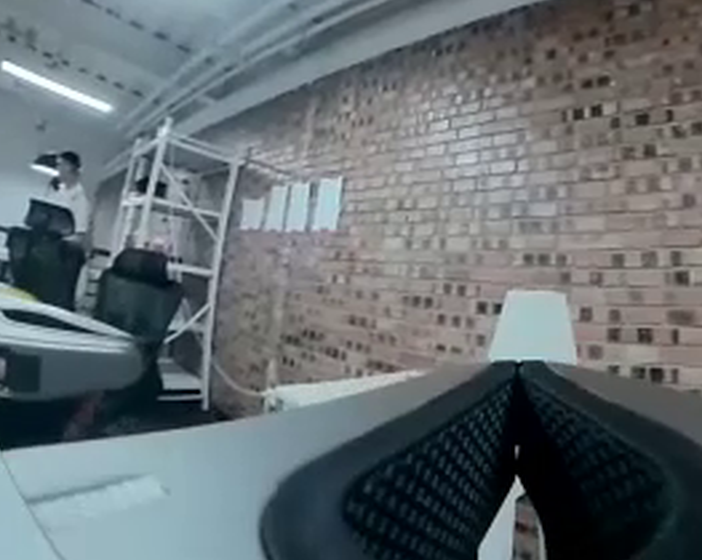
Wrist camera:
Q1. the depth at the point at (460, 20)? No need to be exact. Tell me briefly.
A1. The camera is 1.7 m from the point at (460, 20).

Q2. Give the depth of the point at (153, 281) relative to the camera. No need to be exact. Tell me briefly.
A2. Close to 2.3 m.

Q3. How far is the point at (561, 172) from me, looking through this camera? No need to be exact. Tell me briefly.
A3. Estimated at 1.2 m.

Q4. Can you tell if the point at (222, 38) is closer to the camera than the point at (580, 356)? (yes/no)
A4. no

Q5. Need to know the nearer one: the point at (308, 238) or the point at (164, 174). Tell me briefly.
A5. It's the point at (308, 238).

